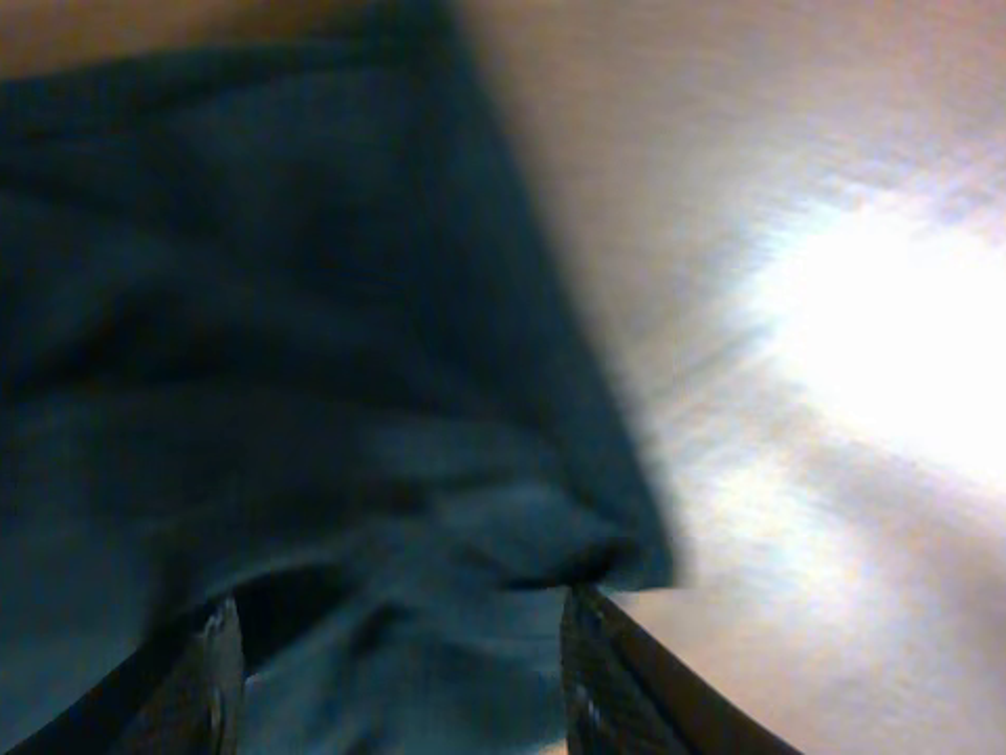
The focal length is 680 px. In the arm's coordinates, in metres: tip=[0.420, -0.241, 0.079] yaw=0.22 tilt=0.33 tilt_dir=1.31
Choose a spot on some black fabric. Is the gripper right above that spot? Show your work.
Black fabric: pixel (164, 363)
Spot straight below the gripper: (352, 459)
Offset right in the picture ≈ -0.046 m
Offset up in the picture ≈ 0.026 m
Picture right, in the arm's axes = (cos(yaw), sin(yaw)) = (cos(0.22), sin(0.22)) = (0.976, 0.218)
Picture up, in the arm's axes = (-sin(yaw), cos(yaw)) = (-0.218, 0.976)
Move = offset right · picture right + offset up · picture up = -0.046 · (0.976, 0.218) + 0.026 · (-0.218, 0.976) = (-0.051, 0.015) m
Goal = tip + move = (0.420, -0.241) + (-0.051, 0.015) = (0.369, -0.226) m
Length of the move = √((-0.051)² + 0.015²) = 0.053 m
Lined up (within 0.02 m)? 0.053 ≥ 0.02, so no
